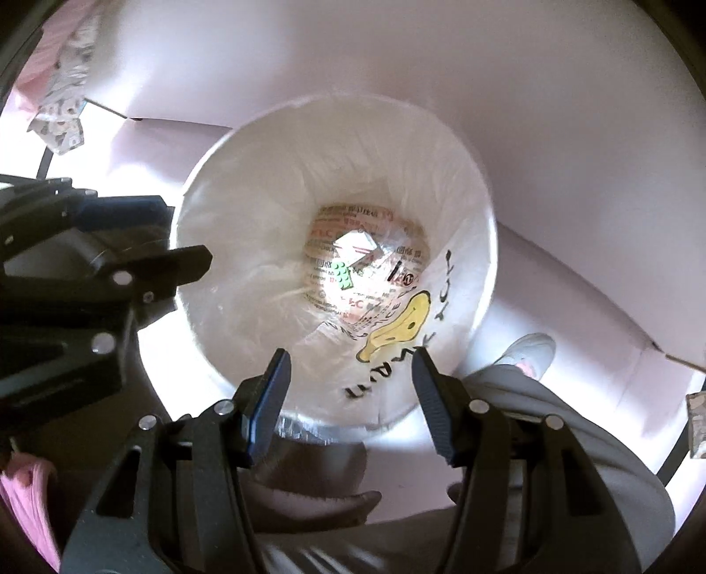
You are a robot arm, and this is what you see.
more remote of point x=558, y=232 and point x=123, y=281	Point x=558, y=232.
depth to point x=391, y=208	391 millimeters.
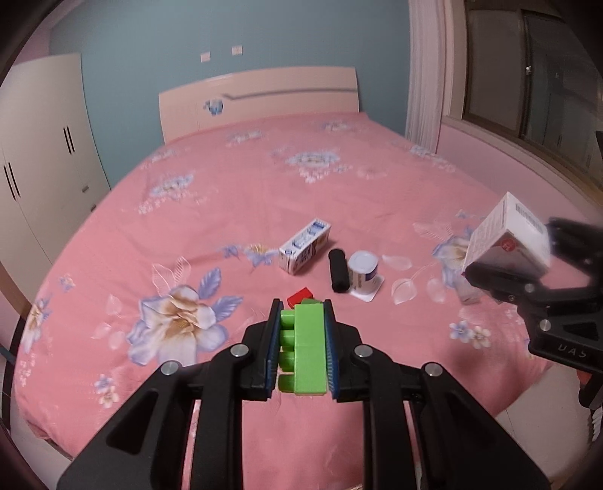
more remote of point x=247, y=128 and point x=348, y=154	Point x=247, y=128.
depth to point x=269, y=162	913 millimeters.
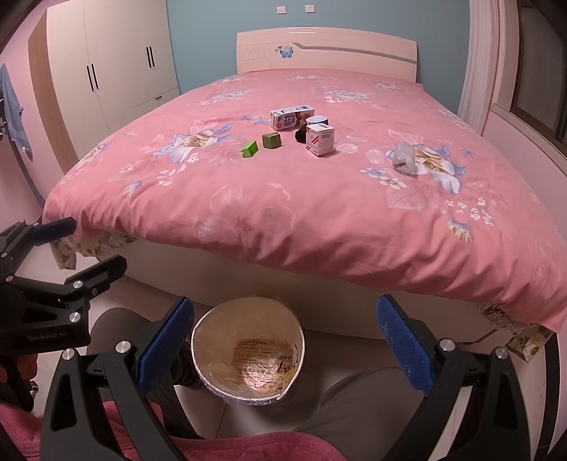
more remote of point x=432, y=287 and point x=207, y=77	Point x=207, y=77.
depth to point x=273, y=85	1174 millimeters.
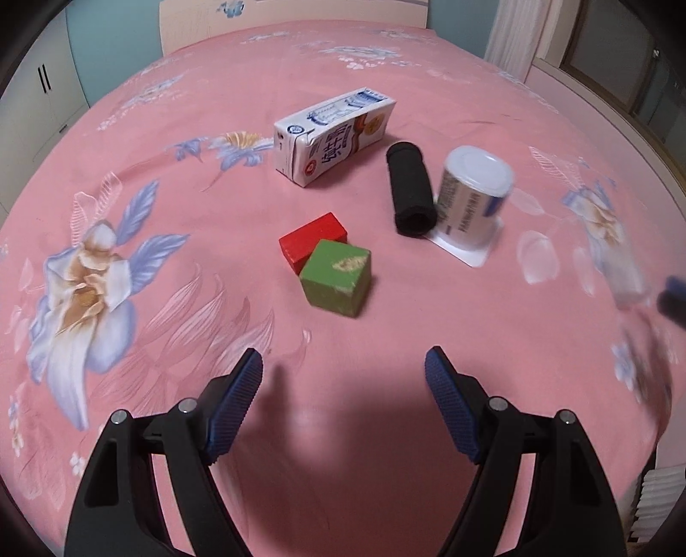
more remote of point x=385, y=448 and point x=438, y=327	Point x=438, y=327.
depth to point x=377, y=394	127 millimeters.
